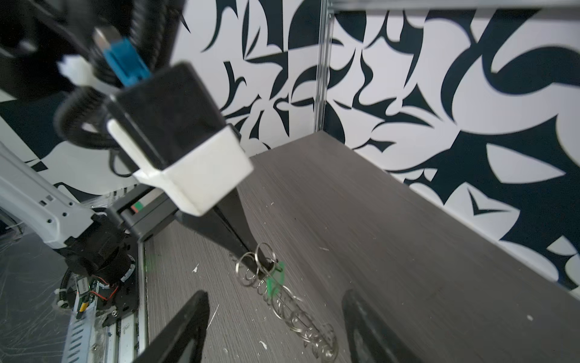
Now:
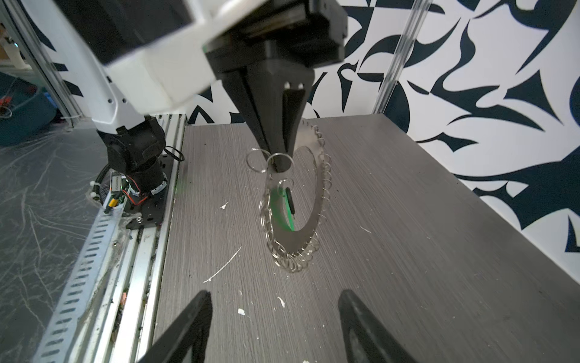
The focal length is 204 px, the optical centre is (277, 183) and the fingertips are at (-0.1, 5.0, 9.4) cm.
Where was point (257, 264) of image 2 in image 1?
[236, 316]
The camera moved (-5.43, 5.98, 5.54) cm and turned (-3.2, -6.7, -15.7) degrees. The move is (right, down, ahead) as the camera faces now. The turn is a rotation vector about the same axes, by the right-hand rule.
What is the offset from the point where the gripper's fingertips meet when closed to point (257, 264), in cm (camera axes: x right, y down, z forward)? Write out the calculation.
In image 1: (236, 316)
Lens distortion: small, but non-square pixels can throw off triangulation
Depth ~ 34.4 cm
Right of the camera ~ -3.3 cm
Down from the camera ~ 12.8 cm
From the fingertips = (right, down, depth) - fingertips = (-3.3, 12.8, 34.4) - (-0.1, 5.0, 9.4) = (-3.2, 7.8, 25.0) cm
Between the fingers? no
